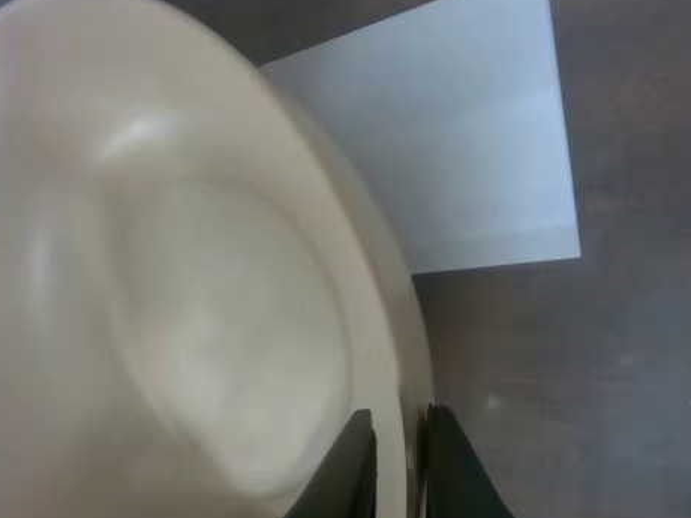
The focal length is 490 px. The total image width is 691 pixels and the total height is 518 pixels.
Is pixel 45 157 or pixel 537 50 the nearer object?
pixel 537 50

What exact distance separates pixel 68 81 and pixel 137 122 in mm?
23

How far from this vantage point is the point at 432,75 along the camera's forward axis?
133mm

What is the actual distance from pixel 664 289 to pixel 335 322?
0.10m

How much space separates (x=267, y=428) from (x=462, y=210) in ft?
0.36

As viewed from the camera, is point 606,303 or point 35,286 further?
point 35,286

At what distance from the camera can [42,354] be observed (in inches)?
8.46

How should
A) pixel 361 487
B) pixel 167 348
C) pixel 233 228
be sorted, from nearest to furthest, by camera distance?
pixel 361 487 < pixel 233 228 < pixel 167 348

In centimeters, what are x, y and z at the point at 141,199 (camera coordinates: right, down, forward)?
(-7.8, -2.3, 19.5)

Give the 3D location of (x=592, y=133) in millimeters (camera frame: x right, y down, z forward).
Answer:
(61, -31, 114)

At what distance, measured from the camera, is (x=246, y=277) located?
0.18m

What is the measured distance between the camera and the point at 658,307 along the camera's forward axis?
11.2 centimetres

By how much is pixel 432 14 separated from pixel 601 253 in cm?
7.9

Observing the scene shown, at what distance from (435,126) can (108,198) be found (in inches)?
5.30

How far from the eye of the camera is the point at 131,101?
16.8cm

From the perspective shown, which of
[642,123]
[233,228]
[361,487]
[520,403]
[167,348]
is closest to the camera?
[361,487]

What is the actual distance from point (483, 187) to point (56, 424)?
0.20 meters

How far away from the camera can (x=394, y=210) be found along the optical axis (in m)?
0.14

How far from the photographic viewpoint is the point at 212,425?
200 mm

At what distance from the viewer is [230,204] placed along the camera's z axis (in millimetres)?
175

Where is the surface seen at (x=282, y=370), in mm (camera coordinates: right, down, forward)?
(-22, 40, 177)

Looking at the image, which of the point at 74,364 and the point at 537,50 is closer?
the point at 537,50

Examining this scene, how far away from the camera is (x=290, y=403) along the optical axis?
177mm
